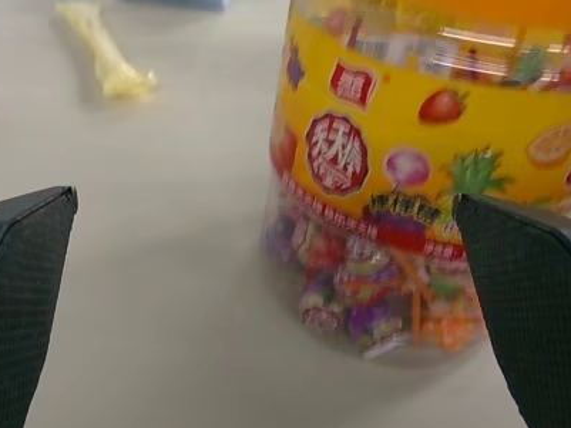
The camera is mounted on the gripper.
Report the depth value at the spot at pixel [477, 128]. Report lengths in meters. Digits only.
=> 0.178
Is the jar near [444, 127] more in the foreground than the spot at pixel [407, 330]? Return a boolean.
=> true
Which one's nearer, the spot at pixel [439, 134] or the spot at pixel [546, 418]?
=> spot at pixel [546, 418]
